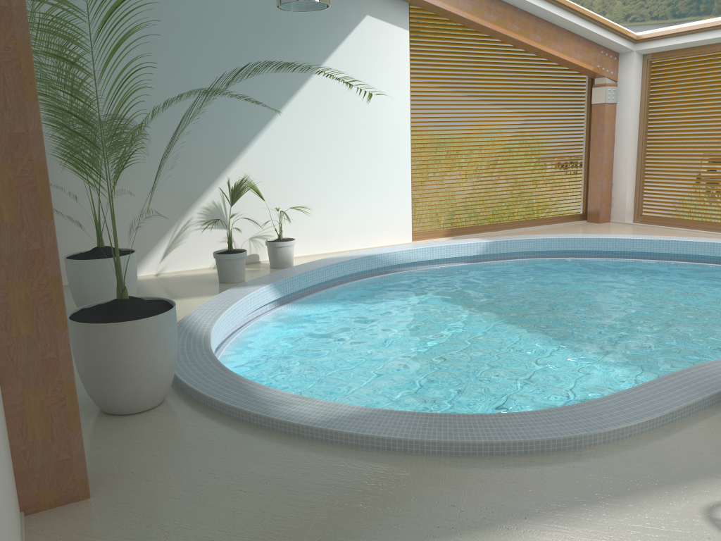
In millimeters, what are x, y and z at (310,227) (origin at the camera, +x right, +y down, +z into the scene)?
(-742, -638, 9198)

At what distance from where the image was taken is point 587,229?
1109cm

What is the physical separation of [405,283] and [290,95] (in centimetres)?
307

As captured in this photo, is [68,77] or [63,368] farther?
[68,77]

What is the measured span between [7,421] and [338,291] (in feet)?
18.0

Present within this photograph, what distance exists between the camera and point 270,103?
8603 mm

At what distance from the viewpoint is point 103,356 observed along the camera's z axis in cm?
375

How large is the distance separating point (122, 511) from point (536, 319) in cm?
481

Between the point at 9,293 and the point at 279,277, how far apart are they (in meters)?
4.80

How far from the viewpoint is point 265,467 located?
327 centimetres

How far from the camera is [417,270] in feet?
30.4

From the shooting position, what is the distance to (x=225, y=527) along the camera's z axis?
2773mm

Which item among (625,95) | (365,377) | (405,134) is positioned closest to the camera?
(365,377)

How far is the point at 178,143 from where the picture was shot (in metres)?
8.10

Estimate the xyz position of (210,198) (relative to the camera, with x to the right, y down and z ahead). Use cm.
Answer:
(-203, -97, 842)

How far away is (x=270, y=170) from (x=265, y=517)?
21.3ft

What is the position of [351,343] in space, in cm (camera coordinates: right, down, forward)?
(-9, 71, 605)

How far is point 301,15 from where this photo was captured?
28.2 ft

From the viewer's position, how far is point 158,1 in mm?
7701

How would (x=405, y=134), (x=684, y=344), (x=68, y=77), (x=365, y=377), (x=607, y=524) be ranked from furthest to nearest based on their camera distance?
(x=405, y=134)
(x=684, y=344)
(x=365, y=377)
(x=68, y=77)
(x=607, y=524)

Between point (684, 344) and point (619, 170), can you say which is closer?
point (684, 344)

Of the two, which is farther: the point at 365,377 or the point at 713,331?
the point at 713,331

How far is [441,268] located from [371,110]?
2599mm
